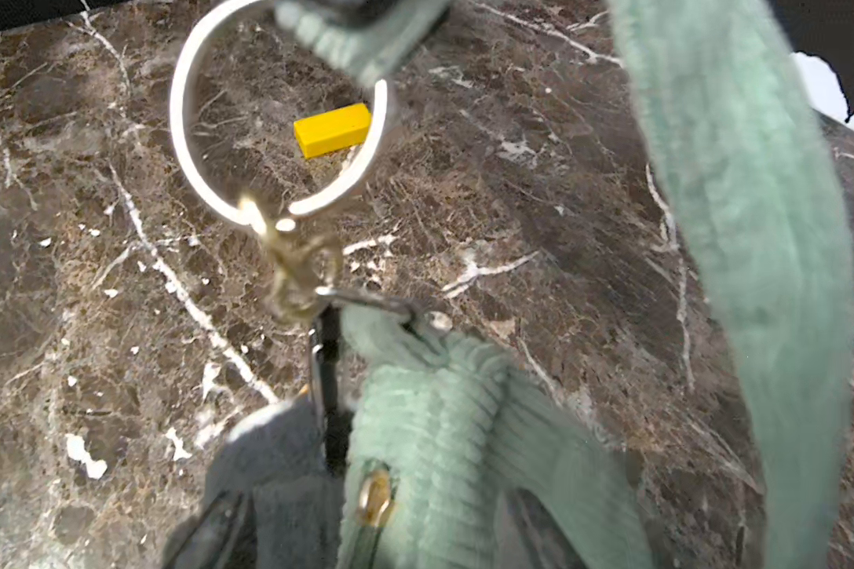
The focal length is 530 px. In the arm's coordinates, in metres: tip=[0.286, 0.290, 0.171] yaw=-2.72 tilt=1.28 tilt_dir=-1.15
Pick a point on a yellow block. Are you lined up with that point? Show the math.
Yellow block: at (330, 140)
Going straight down, the gripper lands: below the image
Error right in the image ~ -0.031 m
Error up in the image ~ 0.287 m
Image right, in the arm's axes = (cos(yaw), sin(yaw)) = (cos(-2.72), sin(-2.72)) = (-0.912, -0.409)
Image up, in the arm's axes = (-sin(yaw), cos(yaw)) = (0.409, -0.912)
Move = error right * image right + error up * image up = -0.031 * (-0.912, -0.409) + 0.287 * (0.409, -0.912) = (0.146, -0.249) m
Target = tip + move = (0.286, 0.290) + (0.146, -0.249) = (0.432, 0.041) m
Distance to move = sqrt(0.146**2 + (-0.249)**2) = 0.289 m
Lined up (within 0.02 m)? 0.289 >= 0.02, so no
